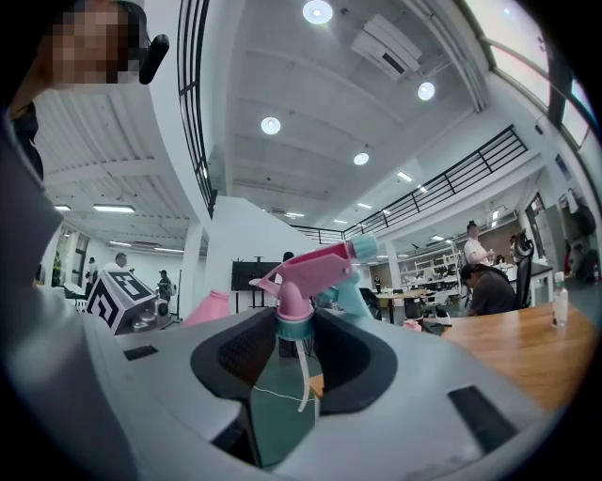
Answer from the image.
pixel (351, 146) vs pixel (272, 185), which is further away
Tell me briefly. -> Pixel (272, 185) is the farther one.
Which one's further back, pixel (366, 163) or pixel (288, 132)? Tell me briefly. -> Pixel (366, 163) is farther.
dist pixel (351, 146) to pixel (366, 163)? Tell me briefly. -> Best guess: 0.99 m.
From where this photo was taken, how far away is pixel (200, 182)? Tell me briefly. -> I'd estimate 2.42 m.
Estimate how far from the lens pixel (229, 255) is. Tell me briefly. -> Pixel (229, 255) sits about 3.19 m away.
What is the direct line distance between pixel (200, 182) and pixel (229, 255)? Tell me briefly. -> That's roughly 1.73 m.
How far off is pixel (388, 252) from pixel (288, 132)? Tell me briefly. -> roughly 4.88 m
